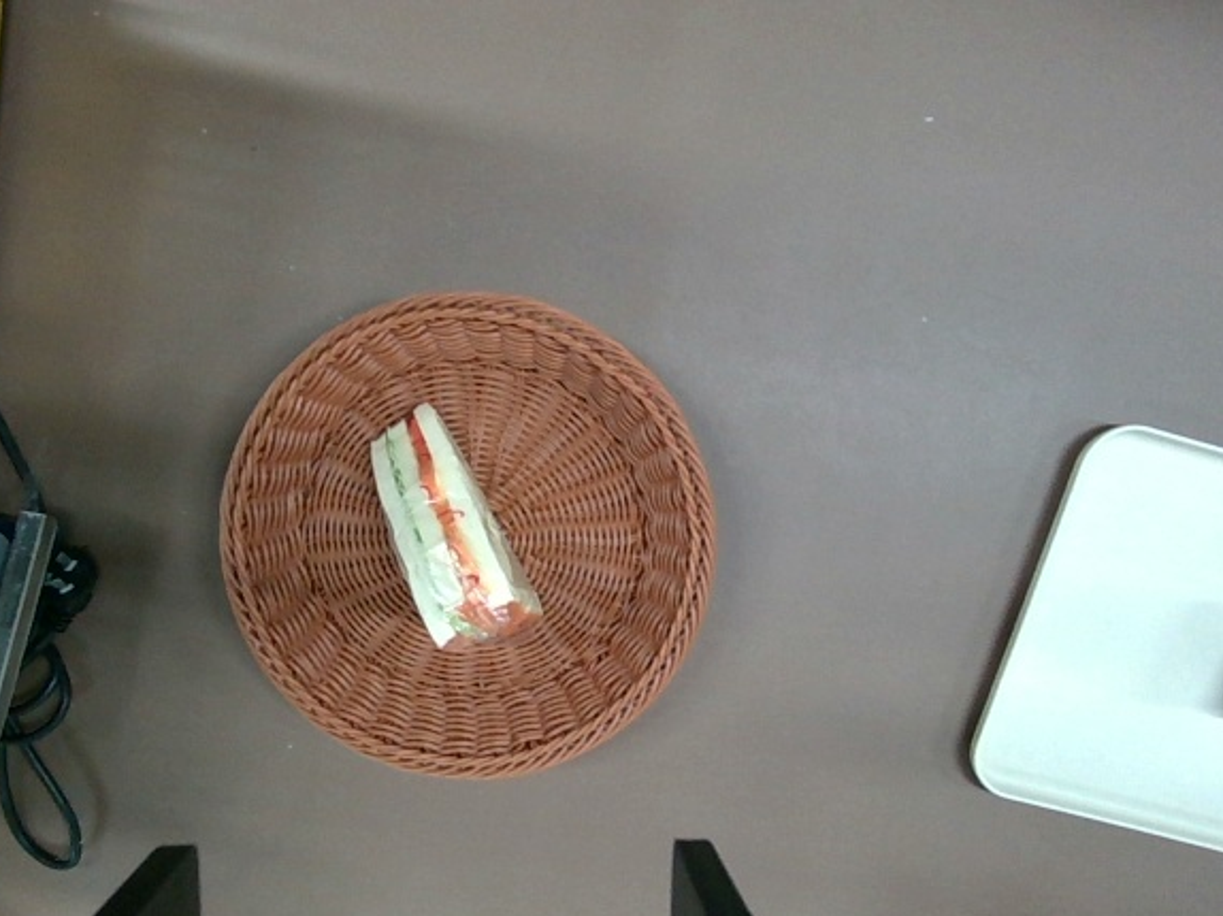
Does a 600 millimeters opening suffice to grasp the basket across its width? Yes or no?
yes
Estimate how far from the lens the sandwich is. Answer in mm. A rough figure will do.
about 443 millimeters
How far is it from the sandwich located at (446, 529) over to the basket located at (621, 661) in mm? A rough figure will do.
about 153 millimeters
